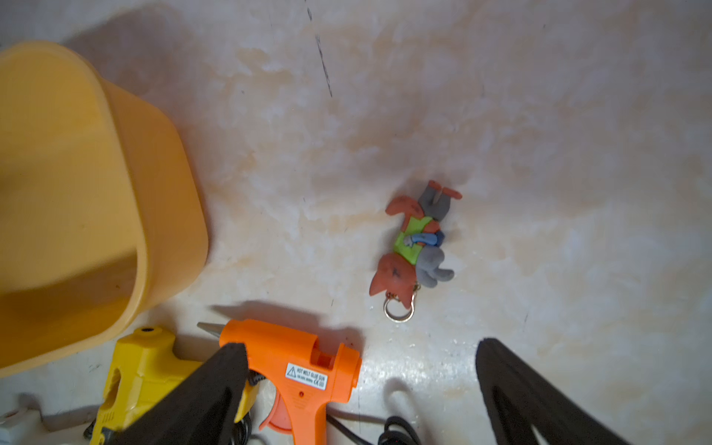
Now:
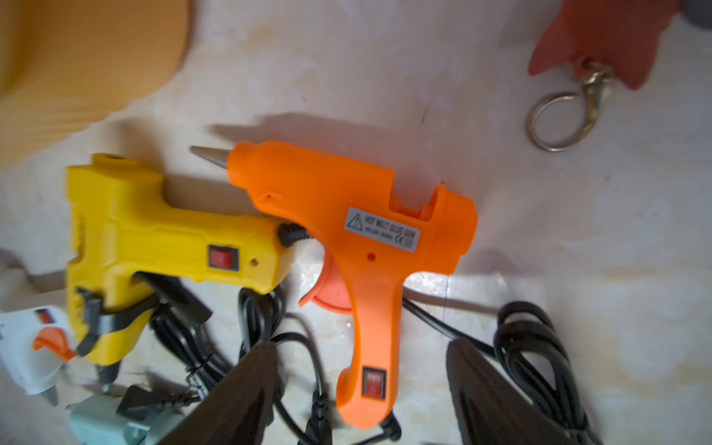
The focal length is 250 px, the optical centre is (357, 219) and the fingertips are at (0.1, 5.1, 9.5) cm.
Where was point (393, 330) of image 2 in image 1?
[317, 443]
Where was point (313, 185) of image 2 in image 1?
[267, 352]
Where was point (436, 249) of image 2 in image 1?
[336, 387]
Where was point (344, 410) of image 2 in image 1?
out of view
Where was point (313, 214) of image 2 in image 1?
[268, 368]
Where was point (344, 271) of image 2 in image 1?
[286, 404]
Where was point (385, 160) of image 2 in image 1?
[313, 326]
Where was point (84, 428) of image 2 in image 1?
out of view
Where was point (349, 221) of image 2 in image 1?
[288, 371]
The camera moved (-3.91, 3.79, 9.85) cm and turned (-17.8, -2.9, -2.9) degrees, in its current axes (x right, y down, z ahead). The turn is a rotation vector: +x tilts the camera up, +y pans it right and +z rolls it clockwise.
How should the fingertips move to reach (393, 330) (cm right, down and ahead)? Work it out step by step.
Same point in image 1: (317, 443)
Lens distortion: small
Without the rotation = (317, 443) rotated by (17.8, 2.9, 2.9) degrees = (329, 328)
Disparity in x = 329 − 393 = -64 px
Pixels from centre = 329 − 357 = -28 px
Depth = (focal length × move right − pixels from centre × move ahead) ÷ disparity = (250 × (-3.91) − (-28) × 9.85) ÷ (-64) = (-977.5 − (-275.8)) ÷ (-64) = -701.7 ÷ (-64) = 11.0 cm
Right of the camera ≈ 1.6 cm
Down from the camera ≈ 4.6 cm
From the fingertips = (right, down, depth) − fingertips = (1.6, 4.6, 11.0) − (0.1, 5.1, 9.5) = (1.5, -0.5, 1.5) cm
Between the fingers? no
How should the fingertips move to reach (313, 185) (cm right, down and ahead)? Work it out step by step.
Same point in image 1: (267, 352)
Lens distortion: small, but non-square pixels can throw off triangulation
Depth by eye ≈ 9.8 cm
Right of the camera = (x − centre x) × depth ÷ focal length = (313 − 357) × 9.8 ÷ 250 = -1.7 cm
Down from the camera = (y − centre y) × depth ÷ focal length = (185 − 219) × 9.8 ÷ 250 = -1.3 cm
From the fingertips = (right, down, depth) − fingertips = (-1.7, -1.3, 9.8) − (0.1, 5.1, 9.5) = (-1.8, -6.4, 0.3) cm
Between the fingers? no
